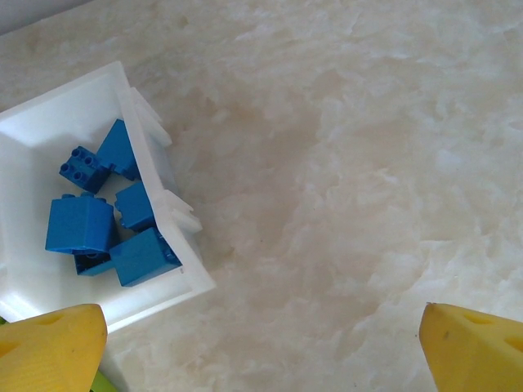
how far from the blue legos at column 90, row 225 are the gripper tips right now
Report lengths in centimetres.
18.9 centimetres
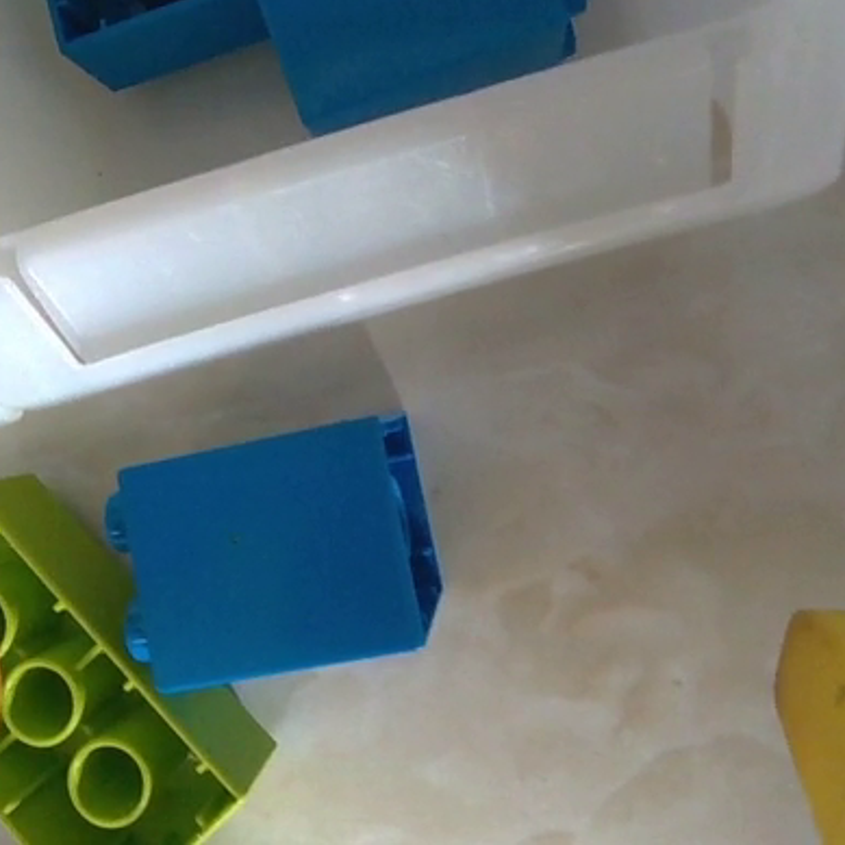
how far from the loose blue lego at column 272, row 552 are the gripper tips right now
Report lengths in centimetres.
2.9 centimetres
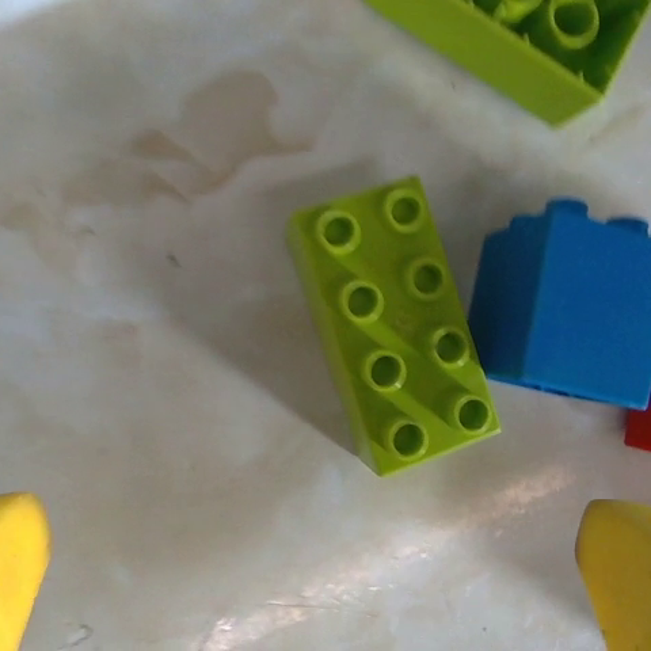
how far from the brownish stain at column 224, row 114 are the gripper tips right now
Report lengths in centimetres.
10.1 centimetres
